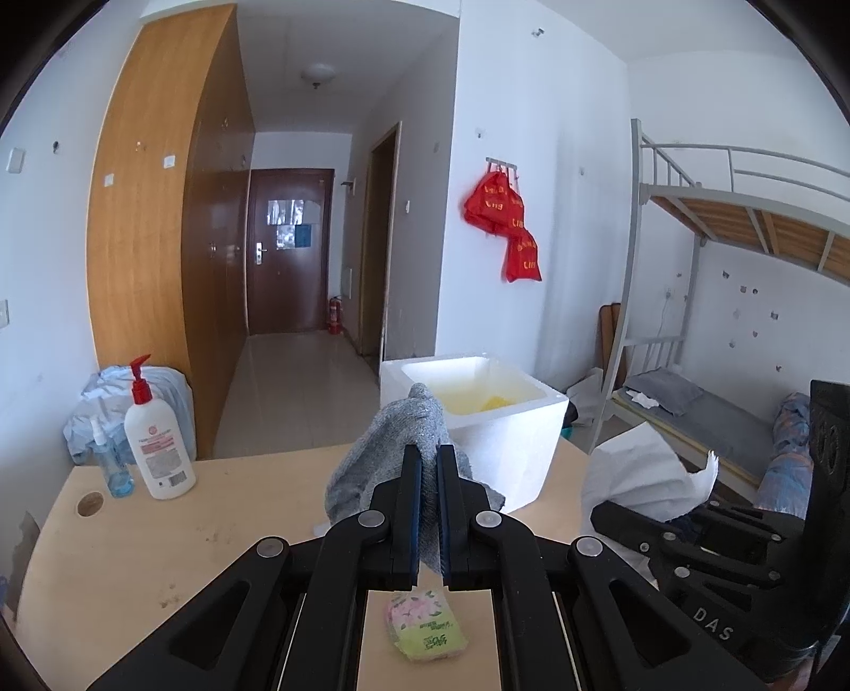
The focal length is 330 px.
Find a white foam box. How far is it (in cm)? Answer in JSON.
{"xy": [509, 445], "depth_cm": 33.2}
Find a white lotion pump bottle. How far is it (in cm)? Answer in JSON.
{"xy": [152, 428], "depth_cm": 29.3}
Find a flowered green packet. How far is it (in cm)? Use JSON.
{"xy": [423, 627], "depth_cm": 22.5}
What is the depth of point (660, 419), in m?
1.209
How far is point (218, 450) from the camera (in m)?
1.529
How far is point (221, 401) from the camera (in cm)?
191.6
